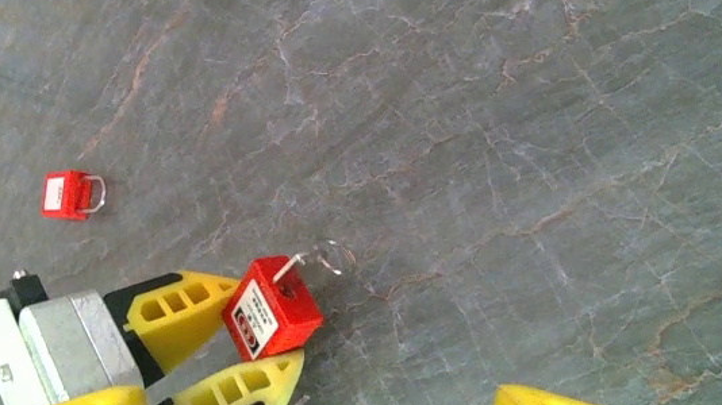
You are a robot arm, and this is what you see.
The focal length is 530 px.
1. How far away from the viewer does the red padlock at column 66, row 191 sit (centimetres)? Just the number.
43.0
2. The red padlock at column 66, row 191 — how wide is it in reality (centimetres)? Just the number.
4.0
